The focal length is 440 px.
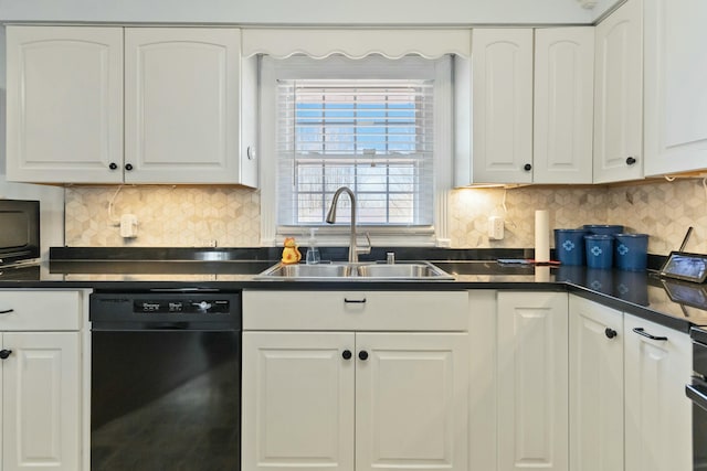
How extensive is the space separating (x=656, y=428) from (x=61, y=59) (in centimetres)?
272

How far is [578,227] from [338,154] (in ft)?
4.54

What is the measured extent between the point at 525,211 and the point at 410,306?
1086 mm

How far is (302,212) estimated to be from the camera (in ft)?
8.23

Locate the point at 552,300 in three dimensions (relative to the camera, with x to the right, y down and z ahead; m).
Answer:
(0.78, 0.26, 1.74)

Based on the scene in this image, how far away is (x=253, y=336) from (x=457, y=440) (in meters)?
0.90

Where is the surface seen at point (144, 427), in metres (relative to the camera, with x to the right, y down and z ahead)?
(-0.82, 0.75, 1.74)

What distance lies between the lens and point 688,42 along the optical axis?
1512 mm

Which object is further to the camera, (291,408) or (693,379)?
(291,408)

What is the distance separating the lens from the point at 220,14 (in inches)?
81.4

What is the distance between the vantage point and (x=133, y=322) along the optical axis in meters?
1.72

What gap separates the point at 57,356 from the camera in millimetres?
1731

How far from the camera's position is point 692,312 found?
3.94ft

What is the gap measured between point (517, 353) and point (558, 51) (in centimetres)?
141

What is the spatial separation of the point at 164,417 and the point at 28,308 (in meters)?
0.68

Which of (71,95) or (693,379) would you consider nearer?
(693,379)

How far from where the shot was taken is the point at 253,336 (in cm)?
173

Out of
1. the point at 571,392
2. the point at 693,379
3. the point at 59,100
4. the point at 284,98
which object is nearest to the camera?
the point at 693,379

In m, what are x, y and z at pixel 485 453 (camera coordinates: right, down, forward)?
(0.52, 0.87, 1.76)

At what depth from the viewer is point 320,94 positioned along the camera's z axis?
2475 mm

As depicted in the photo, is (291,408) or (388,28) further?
(388,28)

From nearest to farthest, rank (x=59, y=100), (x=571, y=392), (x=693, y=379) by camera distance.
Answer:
(x=693, y=379) → (x=571, y=392) → (x=59, y=100)

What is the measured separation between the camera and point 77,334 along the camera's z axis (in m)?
1.73
